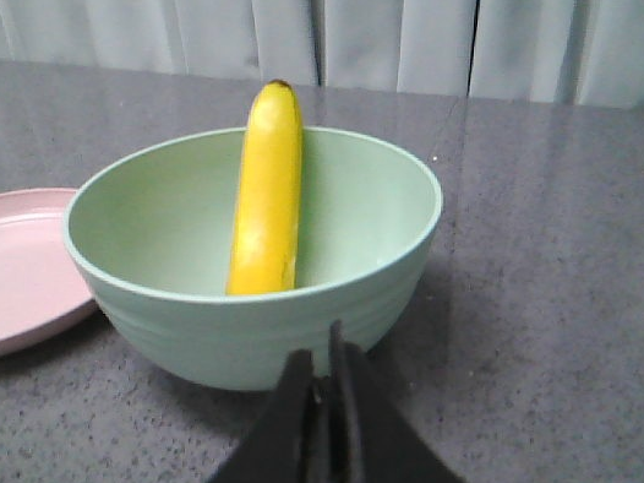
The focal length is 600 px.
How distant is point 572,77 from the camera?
0.729m

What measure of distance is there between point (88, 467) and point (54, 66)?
0.806m

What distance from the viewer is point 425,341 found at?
0.367m

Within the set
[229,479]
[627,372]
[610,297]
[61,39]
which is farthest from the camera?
[61,39]

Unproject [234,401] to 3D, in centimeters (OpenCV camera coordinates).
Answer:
(-4.7, 8.6, 32.8)

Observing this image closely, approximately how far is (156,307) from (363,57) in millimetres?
612

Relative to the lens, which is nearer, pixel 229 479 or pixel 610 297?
pixel 229 479

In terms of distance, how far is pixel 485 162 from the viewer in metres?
0.596

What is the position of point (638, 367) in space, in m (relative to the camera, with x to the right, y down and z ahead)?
(0.177, 0.070, 0.344)

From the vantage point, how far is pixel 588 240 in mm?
464

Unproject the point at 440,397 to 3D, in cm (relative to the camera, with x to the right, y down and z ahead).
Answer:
(6.3, 8.4, 32.7)

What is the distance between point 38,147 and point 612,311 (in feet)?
1.898

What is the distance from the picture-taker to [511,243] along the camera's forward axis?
463 millimetres

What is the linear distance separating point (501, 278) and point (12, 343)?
1.023 ft

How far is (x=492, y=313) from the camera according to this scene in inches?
15.31

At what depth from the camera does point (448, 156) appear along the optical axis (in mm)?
610

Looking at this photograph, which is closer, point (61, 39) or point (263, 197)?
point (263, 197)

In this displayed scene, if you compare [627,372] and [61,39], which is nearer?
[627,372]

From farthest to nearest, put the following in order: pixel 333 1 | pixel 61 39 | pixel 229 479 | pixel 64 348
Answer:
pixel 61 39, pixel 333 1, pixel 64 348, pixel 229 479

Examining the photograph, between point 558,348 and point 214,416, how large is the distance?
0.659 feet

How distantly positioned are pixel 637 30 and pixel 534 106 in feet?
0.427

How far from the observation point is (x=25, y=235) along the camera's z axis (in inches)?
18.76

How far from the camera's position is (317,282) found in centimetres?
39.8
